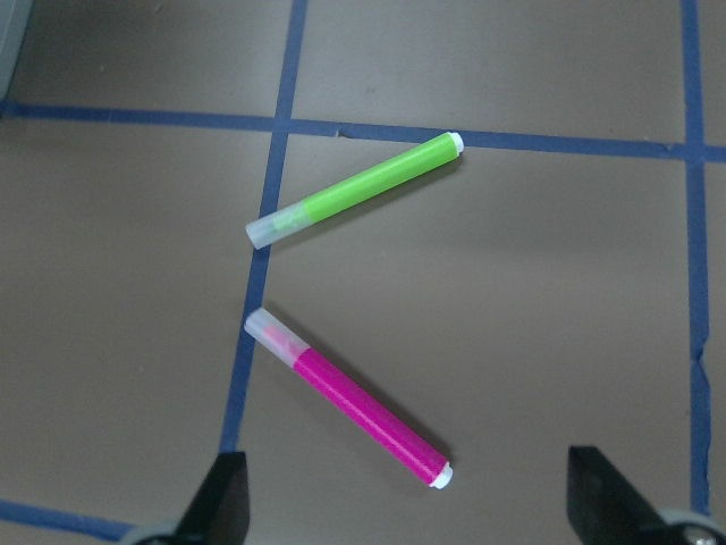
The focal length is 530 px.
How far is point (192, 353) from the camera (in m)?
0.296
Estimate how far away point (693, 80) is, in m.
0.308
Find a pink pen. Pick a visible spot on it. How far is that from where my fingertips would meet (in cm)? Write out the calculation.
Where the fingertips would meet: pixel (404, 462), depth ~ 16.0 cm
Pink pen: pixel (414, 453), depth ~ 26.2 cm
Forward = object depth - fingertip depth = 26.2 - 16.0 = 10.2 cm
Right of the fingertips ~ 1.3 cm
Down from the fingertips ~ 3.2 cm
Distance = sqrt(forward**2 + right**2 + down**2) = sqrt(10.2**2 + 1.3**2 + 3.2**2) = 10.8 cm
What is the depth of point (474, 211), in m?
0.301
